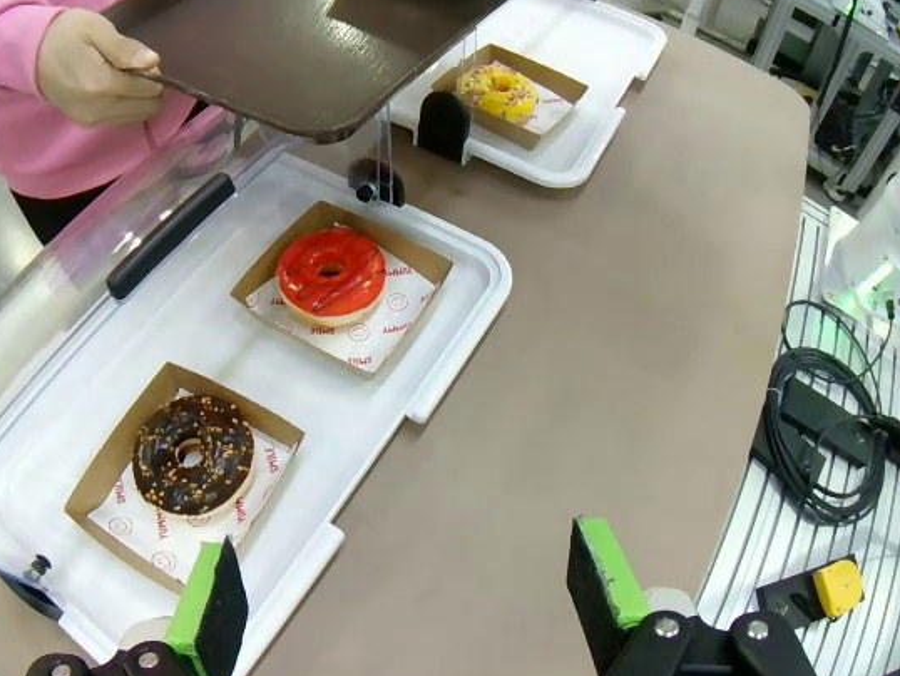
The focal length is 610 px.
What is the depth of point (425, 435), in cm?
46.4
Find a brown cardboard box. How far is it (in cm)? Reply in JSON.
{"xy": [109, 464], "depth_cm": 41.6}
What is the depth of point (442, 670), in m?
0.376
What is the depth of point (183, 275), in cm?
53.0
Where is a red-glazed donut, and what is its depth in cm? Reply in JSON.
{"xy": [332, 271], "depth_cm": 50.3}
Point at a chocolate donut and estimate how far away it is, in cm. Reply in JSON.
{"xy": [194, 447], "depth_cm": 41.8}
